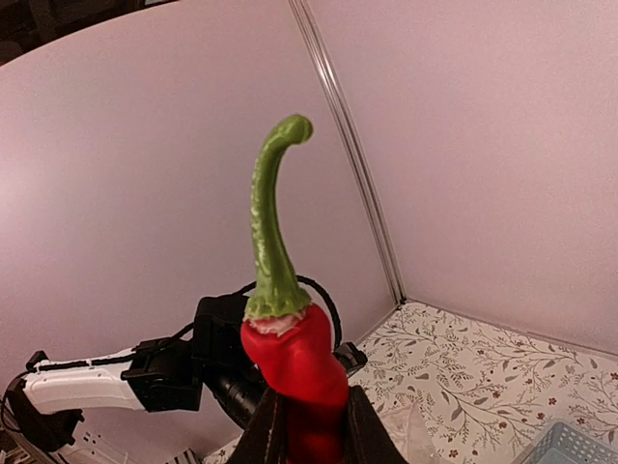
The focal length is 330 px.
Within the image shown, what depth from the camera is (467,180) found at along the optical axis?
0.618 metres

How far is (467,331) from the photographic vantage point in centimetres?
71.4

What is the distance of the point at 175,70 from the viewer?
1.872 ft

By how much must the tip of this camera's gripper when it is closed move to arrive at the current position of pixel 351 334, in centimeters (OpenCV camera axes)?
(11.6, 24.1, 79.5)

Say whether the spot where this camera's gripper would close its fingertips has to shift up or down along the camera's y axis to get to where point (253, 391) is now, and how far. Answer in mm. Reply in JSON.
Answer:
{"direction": "down", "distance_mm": 109}

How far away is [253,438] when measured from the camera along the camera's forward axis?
65mm

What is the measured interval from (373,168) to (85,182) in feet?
2.165

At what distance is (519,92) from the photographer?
44.5cm

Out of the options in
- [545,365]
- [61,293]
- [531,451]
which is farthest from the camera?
[545,365]

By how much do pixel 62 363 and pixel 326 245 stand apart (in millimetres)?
631

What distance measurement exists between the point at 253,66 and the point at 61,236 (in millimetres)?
531

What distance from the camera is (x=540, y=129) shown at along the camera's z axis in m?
0.444

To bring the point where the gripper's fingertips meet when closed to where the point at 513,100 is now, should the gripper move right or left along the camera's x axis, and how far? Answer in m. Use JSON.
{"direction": "right", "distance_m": 0.347}

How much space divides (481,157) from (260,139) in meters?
0.460

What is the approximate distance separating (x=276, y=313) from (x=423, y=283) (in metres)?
0.858

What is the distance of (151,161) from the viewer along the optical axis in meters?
0.568

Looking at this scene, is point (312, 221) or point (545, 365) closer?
point (545, 365)

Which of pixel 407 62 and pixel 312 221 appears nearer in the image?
pixel 407 62

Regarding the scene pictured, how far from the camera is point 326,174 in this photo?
2.632ft

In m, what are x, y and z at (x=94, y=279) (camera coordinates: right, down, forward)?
(-0.404, 0.093, 0.521)

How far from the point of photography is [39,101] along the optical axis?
426mm

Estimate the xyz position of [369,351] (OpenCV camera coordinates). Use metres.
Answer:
(0.151, 0.308, 0.793)

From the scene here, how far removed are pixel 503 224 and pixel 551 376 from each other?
330 mm

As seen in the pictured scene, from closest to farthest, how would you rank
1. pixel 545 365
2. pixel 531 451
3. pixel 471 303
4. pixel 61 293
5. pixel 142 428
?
pixel 531 451 → pixel 61 293 → pixel 545 365 → pixel 142 428 → pixel 471 303

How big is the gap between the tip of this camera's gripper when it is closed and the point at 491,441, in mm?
569

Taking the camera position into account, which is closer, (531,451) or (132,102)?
(531,451)

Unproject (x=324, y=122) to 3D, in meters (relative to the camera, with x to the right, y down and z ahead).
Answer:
(0.037, -0.266, 0.786)
